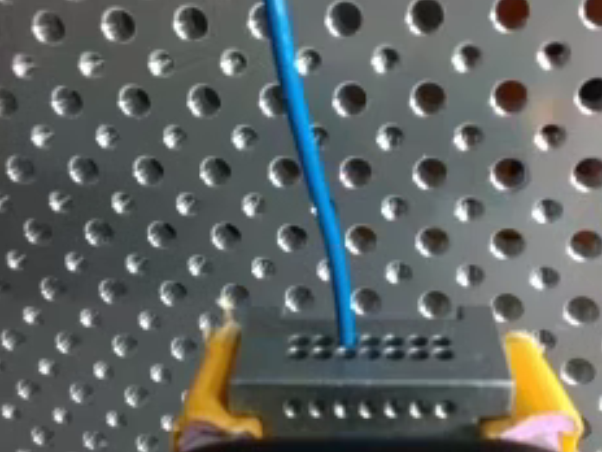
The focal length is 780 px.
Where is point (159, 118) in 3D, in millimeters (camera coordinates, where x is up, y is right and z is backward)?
(29, -38, -218)

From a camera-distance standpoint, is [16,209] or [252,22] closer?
[252,22]

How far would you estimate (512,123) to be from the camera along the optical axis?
0.19 metres

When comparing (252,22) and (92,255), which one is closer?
(252,22)

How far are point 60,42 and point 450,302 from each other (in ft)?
0.42

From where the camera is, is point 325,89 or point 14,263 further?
point 14,263

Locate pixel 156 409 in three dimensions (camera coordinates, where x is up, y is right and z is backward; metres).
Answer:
(-0.061, -0.048, -0.265)

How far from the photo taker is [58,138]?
22.9cm

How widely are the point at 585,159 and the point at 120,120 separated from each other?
12.5 centimetres

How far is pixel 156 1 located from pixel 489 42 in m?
0.08

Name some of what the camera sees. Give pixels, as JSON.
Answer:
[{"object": "connector", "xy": [372, 367]}]

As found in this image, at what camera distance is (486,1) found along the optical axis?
0.599 ft

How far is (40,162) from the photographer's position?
23.4cm

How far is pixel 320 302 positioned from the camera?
23.0 cm

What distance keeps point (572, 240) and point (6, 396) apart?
0.650ft

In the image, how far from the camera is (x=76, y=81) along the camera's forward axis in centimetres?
22.0

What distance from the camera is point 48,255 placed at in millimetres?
248

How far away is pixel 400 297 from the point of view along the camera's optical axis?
0.729 ft
